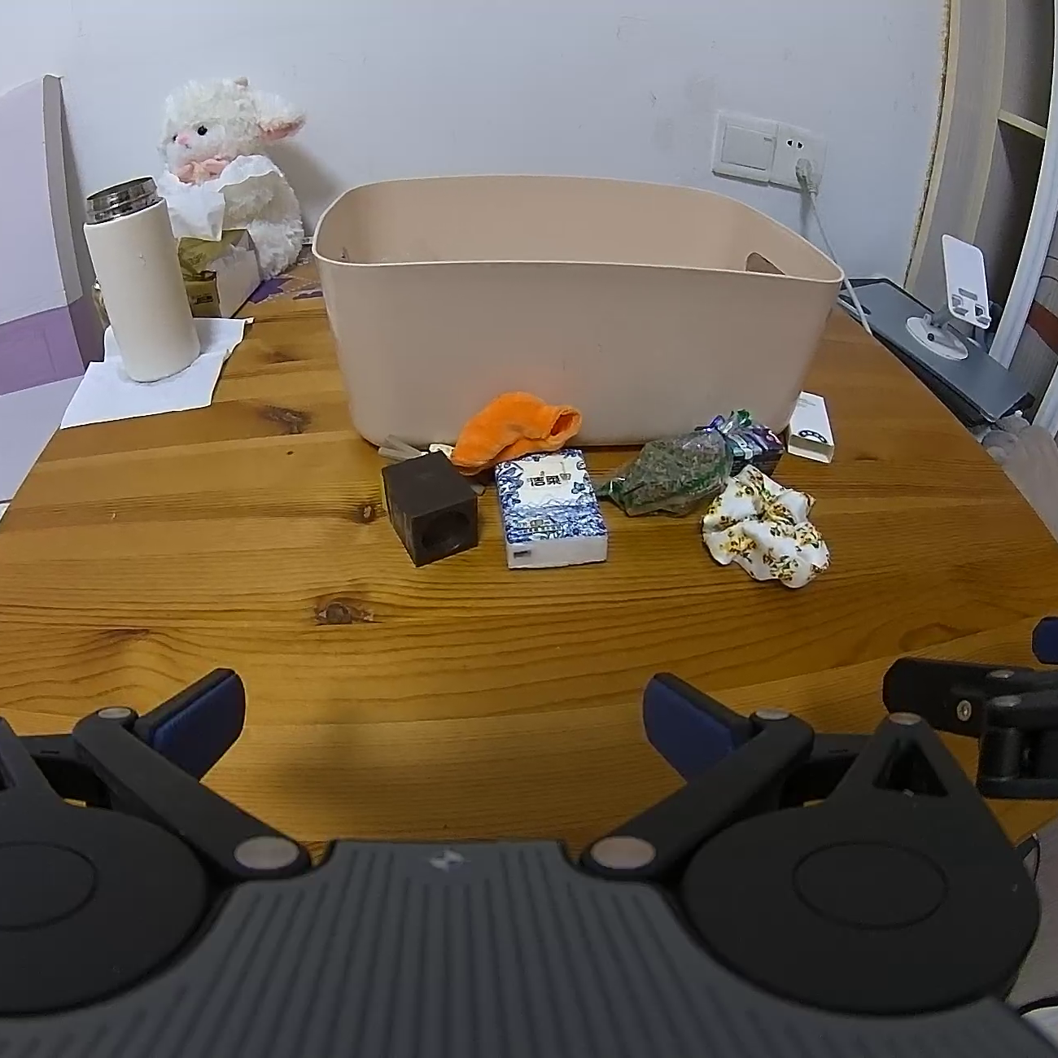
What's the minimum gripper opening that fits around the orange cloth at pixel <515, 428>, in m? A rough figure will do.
0.03 meters
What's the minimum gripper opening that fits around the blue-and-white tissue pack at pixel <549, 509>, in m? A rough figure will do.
0.05 meters
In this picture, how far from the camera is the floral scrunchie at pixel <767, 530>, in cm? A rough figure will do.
26 centimeters
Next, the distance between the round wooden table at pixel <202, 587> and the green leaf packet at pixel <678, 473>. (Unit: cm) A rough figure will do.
24 centimeters
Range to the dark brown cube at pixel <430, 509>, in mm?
268 millimeters
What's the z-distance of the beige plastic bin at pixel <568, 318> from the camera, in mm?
275 millimeters
